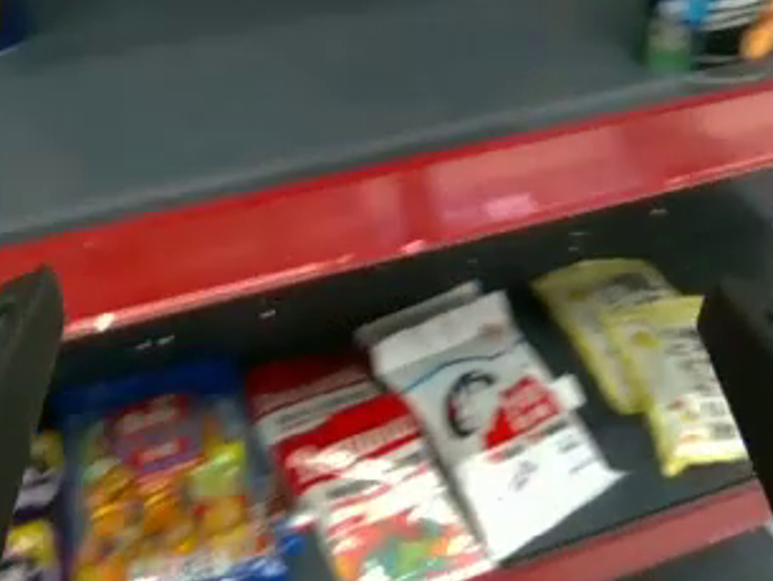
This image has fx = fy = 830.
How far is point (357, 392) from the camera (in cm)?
74.9
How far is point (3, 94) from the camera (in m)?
0.404
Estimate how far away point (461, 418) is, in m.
0.711
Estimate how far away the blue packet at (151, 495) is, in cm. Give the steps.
True size ≈ 16.1 cm
Edge pixels: (71, 512), (266, 471)
Size in the image = √((266 - 71)² + (512 - 471)²) = 199 px
Depth = focal length · true size / size in the image = 830 · 16.1 / 199 = 67.2 cm
